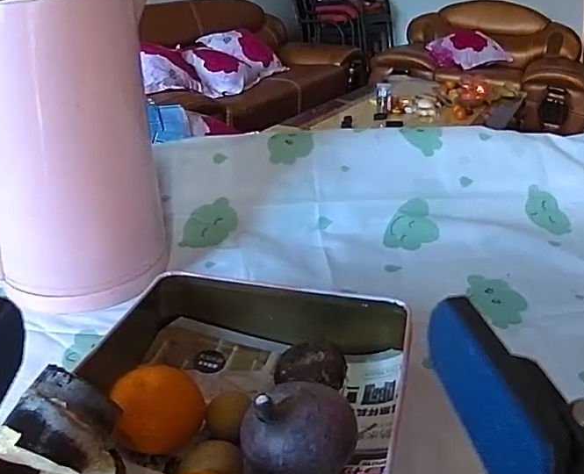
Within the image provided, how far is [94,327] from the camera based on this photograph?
339 mm

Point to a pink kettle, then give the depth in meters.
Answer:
[60,139], 0.316 meters

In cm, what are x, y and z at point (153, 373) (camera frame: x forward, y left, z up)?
(24.6, 6.4, -6.7)

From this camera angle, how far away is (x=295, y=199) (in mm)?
477

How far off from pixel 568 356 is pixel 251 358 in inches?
7.83

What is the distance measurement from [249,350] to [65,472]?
0.502ft

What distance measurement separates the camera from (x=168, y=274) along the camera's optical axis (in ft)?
1.03

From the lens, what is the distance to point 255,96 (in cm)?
265.4

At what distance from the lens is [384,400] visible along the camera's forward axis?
27.8 cm

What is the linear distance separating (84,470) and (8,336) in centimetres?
12.0

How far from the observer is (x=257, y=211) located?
471mm

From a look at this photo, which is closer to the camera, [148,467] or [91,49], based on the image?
[148,467]

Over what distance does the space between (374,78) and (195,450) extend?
3491 millimetres

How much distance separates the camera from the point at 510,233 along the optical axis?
0.45 m

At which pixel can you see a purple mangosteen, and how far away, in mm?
[297, 434], 211 mm

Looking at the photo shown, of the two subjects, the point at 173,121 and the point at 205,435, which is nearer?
the point at 205,435

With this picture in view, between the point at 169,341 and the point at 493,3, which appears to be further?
the point at 493,3

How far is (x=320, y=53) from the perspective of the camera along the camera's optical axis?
3.52 metres

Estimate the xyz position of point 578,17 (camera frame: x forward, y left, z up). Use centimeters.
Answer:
(359.0, -234.7, 162.0)
